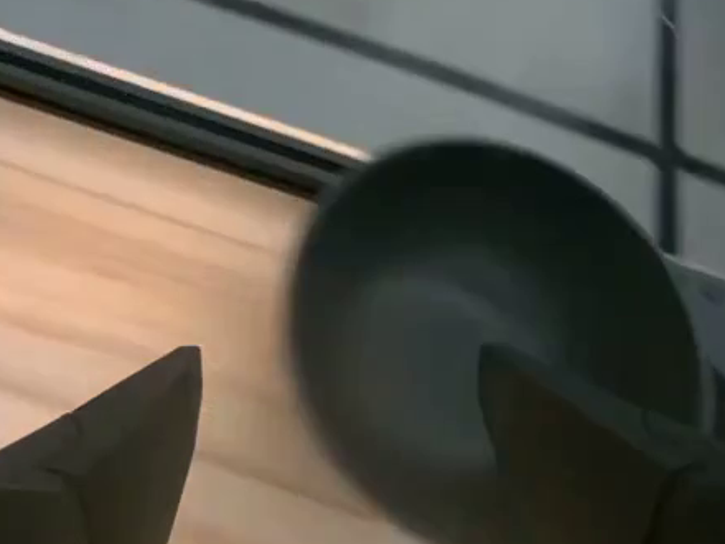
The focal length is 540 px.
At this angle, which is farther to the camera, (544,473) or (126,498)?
(544,473)

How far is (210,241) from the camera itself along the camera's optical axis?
0.268 m

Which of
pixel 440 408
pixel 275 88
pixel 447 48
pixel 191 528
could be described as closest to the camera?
pixel 191 528

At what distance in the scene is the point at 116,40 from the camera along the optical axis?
1191 mm

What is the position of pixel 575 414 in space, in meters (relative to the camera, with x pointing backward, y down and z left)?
(-0.080, 0.020, -0.030)

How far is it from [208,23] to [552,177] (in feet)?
4.204

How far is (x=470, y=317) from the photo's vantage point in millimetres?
265

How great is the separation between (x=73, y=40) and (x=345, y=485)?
1287 mm

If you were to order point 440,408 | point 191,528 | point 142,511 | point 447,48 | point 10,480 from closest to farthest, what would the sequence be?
point 10,480 → point 142,511 → point 191,528 → point 440,408 → point 447,48

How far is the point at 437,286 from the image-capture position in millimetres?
265

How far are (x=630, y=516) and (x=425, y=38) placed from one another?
61.40 inches

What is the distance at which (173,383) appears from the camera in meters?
0.081

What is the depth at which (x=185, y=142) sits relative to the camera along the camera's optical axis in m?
0.273

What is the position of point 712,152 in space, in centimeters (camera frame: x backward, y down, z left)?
(-161.0, -33.2, -96.4)

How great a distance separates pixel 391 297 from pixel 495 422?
0.157 m

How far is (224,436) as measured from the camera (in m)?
0.234

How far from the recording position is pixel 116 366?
0.231 metres

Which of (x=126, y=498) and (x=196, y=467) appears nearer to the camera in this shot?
(x=126, y=498)

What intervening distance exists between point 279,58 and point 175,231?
3.845ft

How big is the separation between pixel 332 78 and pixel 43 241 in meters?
1.192

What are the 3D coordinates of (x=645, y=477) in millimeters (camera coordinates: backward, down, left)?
(-68, 25, -33)

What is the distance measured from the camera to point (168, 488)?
3.22 inches

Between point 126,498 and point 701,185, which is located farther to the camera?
point 701,185
